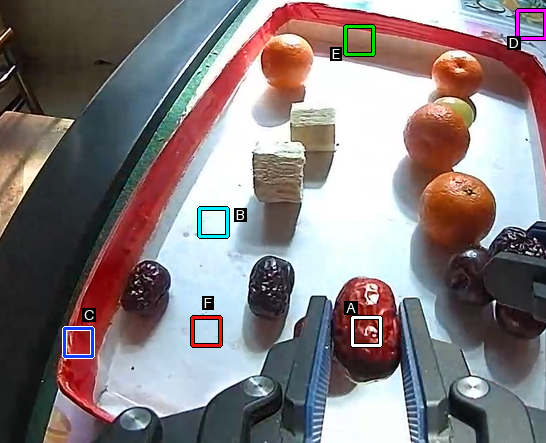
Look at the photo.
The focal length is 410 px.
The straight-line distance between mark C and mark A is 4.5 inches.
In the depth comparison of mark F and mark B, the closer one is mark F.
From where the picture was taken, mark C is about 6.0 inches away.
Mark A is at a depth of 4.5 inches.
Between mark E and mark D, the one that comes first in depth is mark E.
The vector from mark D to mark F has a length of 16.6 inches.
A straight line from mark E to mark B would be 7.3 inches long.
